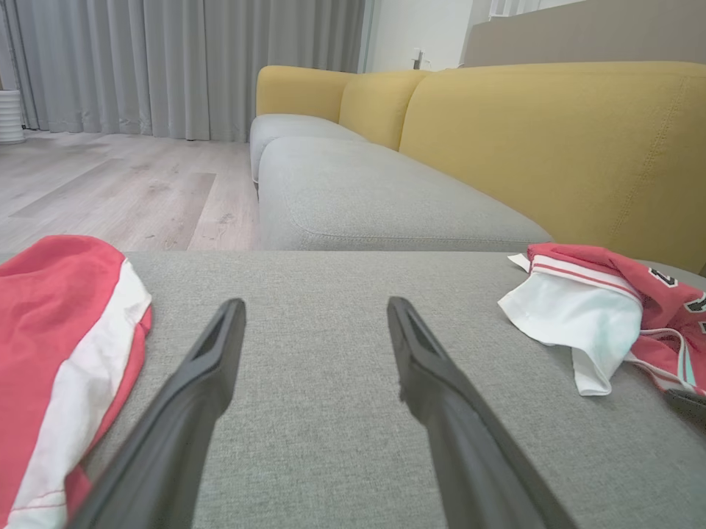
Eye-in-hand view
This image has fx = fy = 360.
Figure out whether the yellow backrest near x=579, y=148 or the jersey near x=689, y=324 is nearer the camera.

The jersey.

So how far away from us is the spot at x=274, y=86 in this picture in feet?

Roughly 8.3 feet.

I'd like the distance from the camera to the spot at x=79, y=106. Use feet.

Roughly 9.5 feet.

